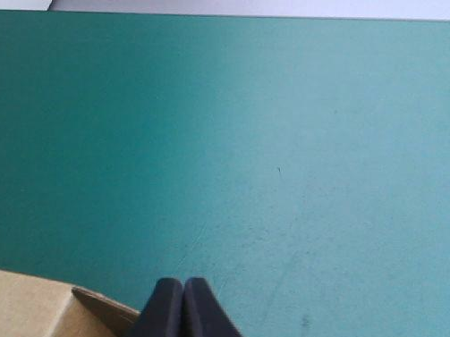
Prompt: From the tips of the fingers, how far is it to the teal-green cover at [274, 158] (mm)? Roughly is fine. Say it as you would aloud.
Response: three hundred forty-eight millimetres

